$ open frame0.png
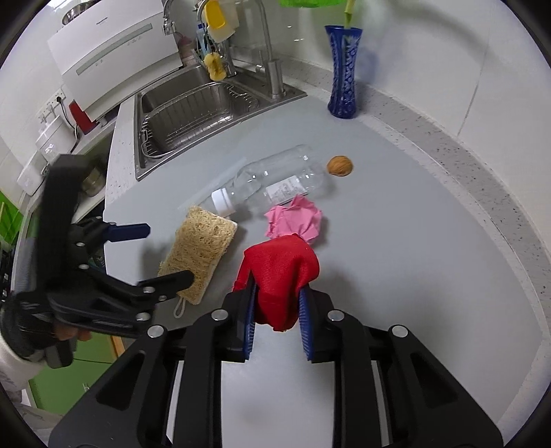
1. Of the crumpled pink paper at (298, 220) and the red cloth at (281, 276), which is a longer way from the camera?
crumpled pink paper
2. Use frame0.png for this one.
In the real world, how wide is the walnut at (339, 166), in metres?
0.032
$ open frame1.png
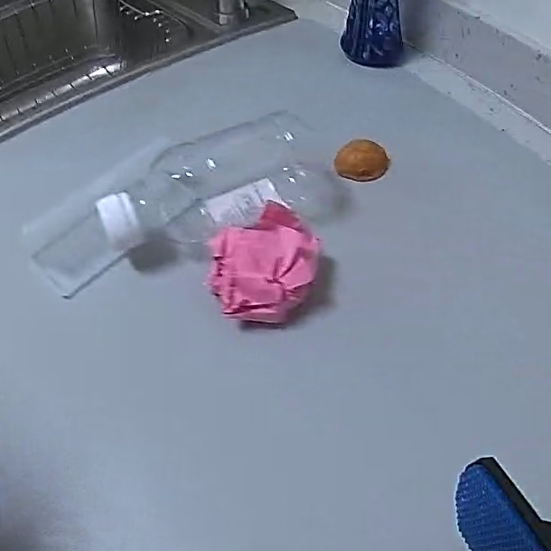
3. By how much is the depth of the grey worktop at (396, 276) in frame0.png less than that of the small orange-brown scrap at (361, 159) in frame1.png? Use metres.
0.145
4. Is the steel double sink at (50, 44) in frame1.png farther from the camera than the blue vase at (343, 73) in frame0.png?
yes
